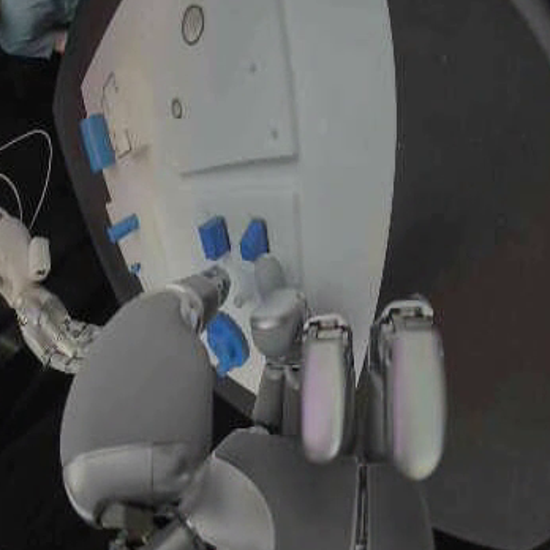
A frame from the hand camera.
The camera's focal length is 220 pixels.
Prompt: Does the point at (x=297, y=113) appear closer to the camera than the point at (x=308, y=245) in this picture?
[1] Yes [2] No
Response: 1

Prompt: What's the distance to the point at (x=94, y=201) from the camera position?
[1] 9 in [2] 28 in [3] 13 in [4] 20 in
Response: 3

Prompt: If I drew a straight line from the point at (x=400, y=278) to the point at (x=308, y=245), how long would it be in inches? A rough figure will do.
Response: 2 in.

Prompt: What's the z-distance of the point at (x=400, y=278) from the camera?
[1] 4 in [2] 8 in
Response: 1

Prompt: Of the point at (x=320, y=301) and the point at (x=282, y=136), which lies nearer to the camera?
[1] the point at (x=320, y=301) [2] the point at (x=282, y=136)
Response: 2

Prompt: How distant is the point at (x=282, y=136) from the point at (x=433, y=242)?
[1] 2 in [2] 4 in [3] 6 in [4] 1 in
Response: 2

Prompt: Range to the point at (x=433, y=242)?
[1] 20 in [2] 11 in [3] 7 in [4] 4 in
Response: 4

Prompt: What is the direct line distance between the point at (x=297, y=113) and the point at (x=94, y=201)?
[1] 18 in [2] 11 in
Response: 1

